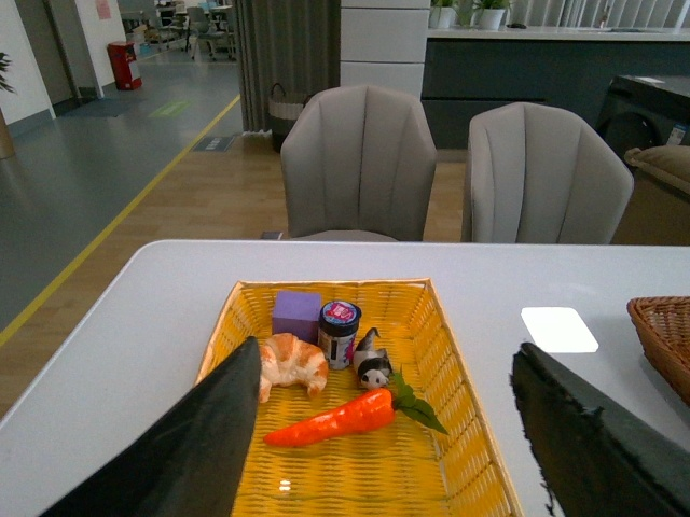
Report the depth value at the surface at (50, 408). Measure in millimetres.
I'd say 495 mm.
Report the depth value at the surface at (29, 391). Measure in millimetres.
I'd say 517 mm.
Report the depth value at the surface at (196, 282). Measure in millimetres.
I'd say 720 mm.
Report the depth value at the surface at (413, 292). Measure in millimetres.
I'd say 586 mm.
Report the depth value at the surface at (145, 331). Measure in millimetres.
I'd say 612 mm.
Report the depth value at the surface at (190, 477). Measure in millimetres.
I'd say 65 mm.
Estimate depth: the surface at (323, 204). Measure in millimetres.
Depth: 1258 mm.
